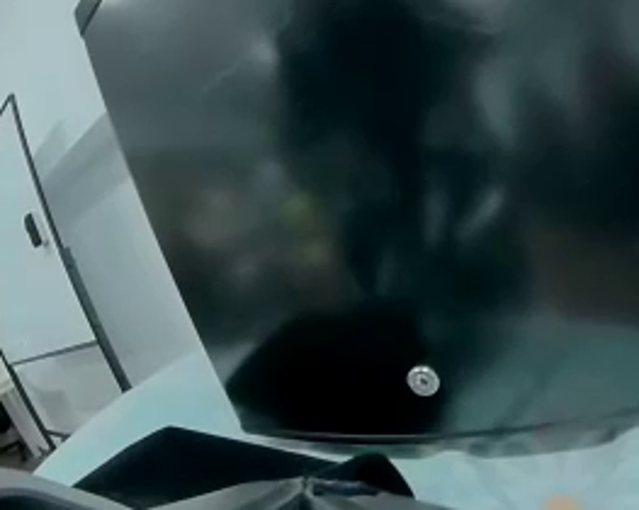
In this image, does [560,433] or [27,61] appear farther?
[27,61]

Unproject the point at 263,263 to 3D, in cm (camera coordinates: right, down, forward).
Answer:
(-4.0, 0.6, 26.1)

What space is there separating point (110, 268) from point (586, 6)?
158.5 centimetres

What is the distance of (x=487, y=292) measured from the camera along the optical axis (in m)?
0.20

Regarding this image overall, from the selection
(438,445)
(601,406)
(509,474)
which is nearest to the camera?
(601,406)

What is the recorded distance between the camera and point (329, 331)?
9.84 inches

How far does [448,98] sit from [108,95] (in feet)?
0.94

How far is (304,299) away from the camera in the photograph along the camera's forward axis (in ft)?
0.83

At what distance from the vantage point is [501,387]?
20.3 centimetres

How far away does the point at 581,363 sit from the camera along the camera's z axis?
179mm

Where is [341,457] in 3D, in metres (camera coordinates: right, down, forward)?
(0.020, 0.172, 0.282)

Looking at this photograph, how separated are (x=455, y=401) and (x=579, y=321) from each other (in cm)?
9.1

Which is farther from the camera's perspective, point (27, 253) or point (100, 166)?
point (100, 166)

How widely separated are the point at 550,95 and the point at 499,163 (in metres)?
0.04

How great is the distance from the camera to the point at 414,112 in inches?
7.44

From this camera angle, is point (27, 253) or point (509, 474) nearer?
point (509, 474)

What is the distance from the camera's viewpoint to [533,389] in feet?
0.64

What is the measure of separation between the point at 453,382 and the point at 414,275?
0.07 metres

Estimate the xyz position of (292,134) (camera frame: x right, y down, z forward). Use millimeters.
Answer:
(-16, -75, 223)

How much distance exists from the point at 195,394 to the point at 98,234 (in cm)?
111.1

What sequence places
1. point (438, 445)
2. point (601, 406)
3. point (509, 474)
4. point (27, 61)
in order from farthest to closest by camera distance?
point (27, 61)
point (438, 445)
point (509, 474)
point (601, 406)

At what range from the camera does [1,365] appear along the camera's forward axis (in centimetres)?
195.0

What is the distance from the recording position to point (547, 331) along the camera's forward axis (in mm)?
184
